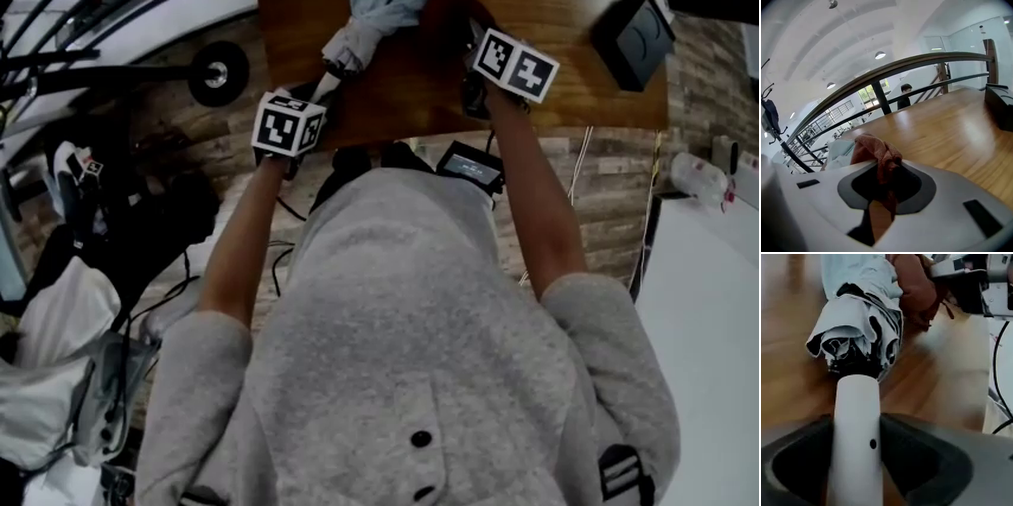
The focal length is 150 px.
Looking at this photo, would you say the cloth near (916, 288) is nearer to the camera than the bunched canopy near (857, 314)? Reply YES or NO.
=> NO
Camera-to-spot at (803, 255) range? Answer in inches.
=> 10.4
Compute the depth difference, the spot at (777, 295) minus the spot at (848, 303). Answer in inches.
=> 1.8
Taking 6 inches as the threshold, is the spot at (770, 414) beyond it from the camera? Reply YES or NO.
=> NO
